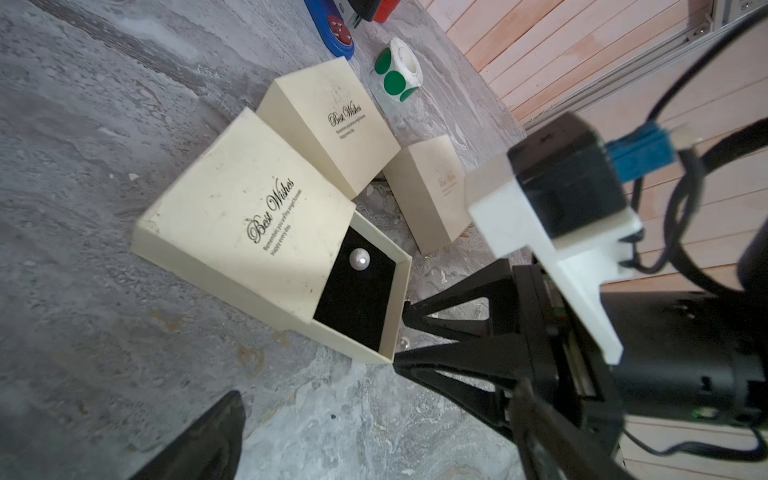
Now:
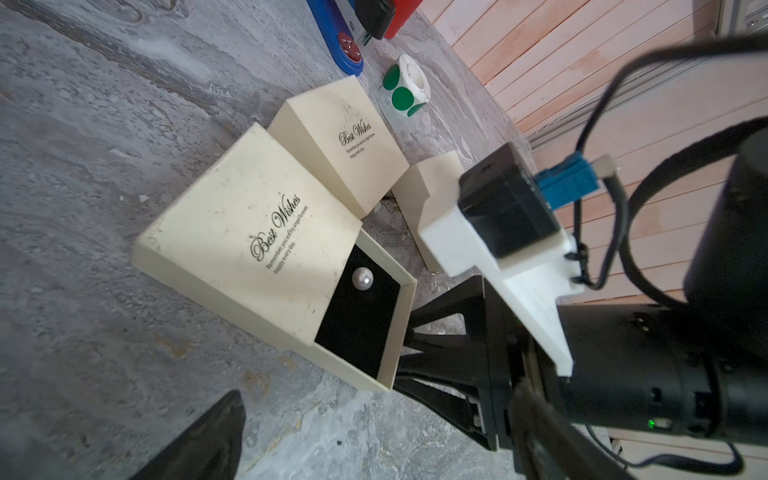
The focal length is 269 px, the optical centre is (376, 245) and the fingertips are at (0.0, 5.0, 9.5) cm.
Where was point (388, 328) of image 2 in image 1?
[386, 305]
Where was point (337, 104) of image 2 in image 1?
[327, 85]
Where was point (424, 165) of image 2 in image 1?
[416, 147]
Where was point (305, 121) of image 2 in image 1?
[294, 102]
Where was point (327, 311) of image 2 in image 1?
[324, 290]
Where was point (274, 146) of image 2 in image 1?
[266, 131]
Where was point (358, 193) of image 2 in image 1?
[349, 174]
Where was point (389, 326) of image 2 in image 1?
[386, 303]
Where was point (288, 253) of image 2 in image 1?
[284, 235]
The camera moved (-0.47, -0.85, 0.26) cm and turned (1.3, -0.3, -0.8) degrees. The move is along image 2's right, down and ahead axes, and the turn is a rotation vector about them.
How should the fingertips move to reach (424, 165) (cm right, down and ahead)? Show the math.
In image 1: (416, 147)
Lens distortion: small, but non-square pixels can throw off triangulation
Depth ≈ 24.1 cm
Right of the camera ≈ 4.3 cm
Down from the camera ≈ -6.7 cm
From the fingertips = (right, down, depth) - fingertips = (4.3, -6.7, 24.1) - (0.0, 5.0, 9.5) = (4.3, -11.7, 14.6) cm
Between the fingers? no
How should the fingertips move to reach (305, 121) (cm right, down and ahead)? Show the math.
In image 1: (294, 102)
Lens distortion: small
Without the rotation = (294, 102) rotated by (-1.3, 0.3, 0.8) degrees = (298, 109)
Shift in y = 109 - 121 = -12 px
Pixels from centre = 109 - 245 = -136 px
Depth = (focal length × move down - pixels from centre × move ahead) / shift = (269 × (-0.85) - (-136) × 0.26) / (-12) = (-228.65 - (-35.36)) / (-12) = -193.29 / (-12) = 16.1 cm
Right of the camera ≈ -4.3 cm
Down from the camera ≈ -7.0 cm
From the fingertips = (right, down, depth) - fingertips = (-4.3, -7.0, 16.1) - (0.0, 5.0, 9.5) = (-4.3, -12.0, 6.6) cm
Between the fingers? no
